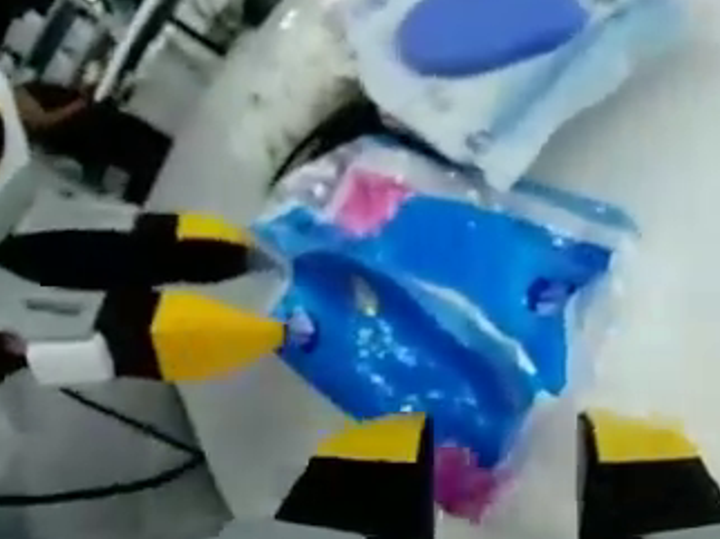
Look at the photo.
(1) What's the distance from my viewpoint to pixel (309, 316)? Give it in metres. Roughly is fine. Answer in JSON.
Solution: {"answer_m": 0.19}
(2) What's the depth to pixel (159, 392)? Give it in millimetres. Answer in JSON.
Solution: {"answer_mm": 370}
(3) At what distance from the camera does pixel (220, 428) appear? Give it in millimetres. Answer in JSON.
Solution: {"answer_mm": 279}
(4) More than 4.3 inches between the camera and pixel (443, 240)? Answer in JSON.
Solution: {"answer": true}
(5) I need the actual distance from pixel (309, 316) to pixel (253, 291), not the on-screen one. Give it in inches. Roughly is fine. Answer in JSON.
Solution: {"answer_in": 4}
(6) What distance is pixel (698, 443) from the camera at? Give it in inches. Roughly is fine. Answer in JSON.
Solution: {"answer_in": 4}
